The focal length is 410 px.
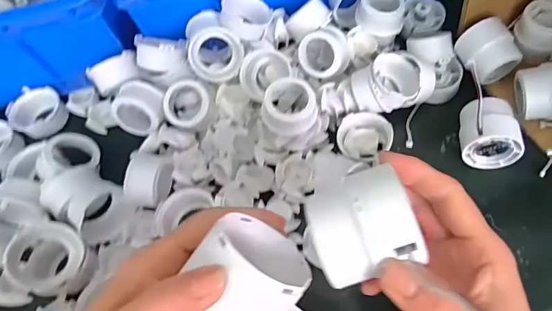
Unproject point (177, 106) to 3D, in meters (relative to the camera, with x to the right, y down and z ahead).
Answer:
(-0.103, -0.053, 0.465)

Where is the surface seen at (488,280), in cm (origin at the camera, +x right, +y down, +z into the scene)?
(10.8, 6.4, 19.7)

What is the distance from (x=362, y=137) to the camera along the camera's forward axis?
40.3cm

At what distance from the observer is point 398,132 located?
41.6 centimetres

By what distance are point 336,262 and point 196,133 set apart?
0.946ft

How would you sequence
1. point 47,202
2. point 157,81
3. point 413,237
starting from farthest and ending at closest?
1. point 157,81
2. point 47,202
3. point 413,237

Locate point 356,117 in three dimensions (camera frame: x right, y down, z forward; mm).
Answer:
(84, -38, 408)

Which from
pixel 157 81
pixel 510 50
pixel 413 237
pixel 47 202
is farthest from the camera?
pixel 157 81

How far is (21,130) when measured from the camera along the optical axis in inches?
19.36

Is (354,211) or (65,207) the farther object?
(65,207)

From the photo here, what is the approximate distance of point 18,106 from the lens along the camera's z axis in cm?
51.2

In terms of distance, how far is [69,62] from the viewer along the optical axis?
501 millimetres

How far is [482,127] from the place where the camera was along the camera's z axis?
0.342 meters

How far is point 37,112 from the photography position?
1.738ft

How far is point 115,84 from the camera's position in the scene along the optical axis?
471 mm

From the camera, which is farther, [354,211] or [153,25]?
[153,25]

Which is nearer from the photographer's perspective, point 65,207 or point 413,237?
point 413,237

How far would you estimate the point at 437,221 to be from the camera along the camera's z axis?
0.225 meters

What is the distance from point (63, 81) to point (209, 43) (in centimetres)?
17.8

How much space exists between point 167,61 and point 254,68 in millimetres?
89

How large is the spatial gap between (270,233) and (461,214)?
0.355 feet

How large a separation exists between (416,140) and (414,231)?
0.818ft
